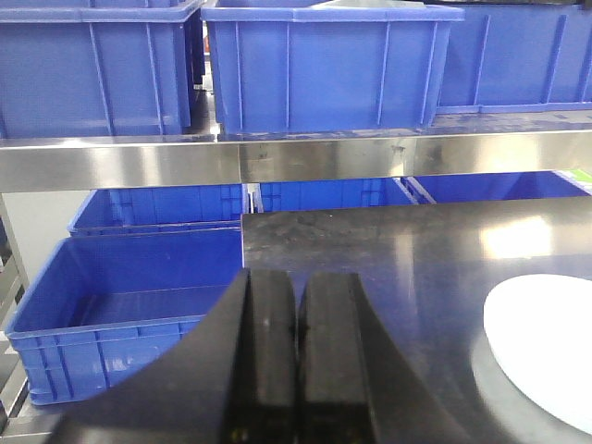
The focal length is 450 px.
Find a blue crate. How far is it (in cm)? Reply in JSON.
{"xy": [297, 68], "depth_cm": 61.6}
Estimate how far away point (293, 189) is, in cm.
135.4
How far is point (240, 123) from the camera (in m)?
0.635
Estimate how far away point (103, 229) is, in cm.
108.6
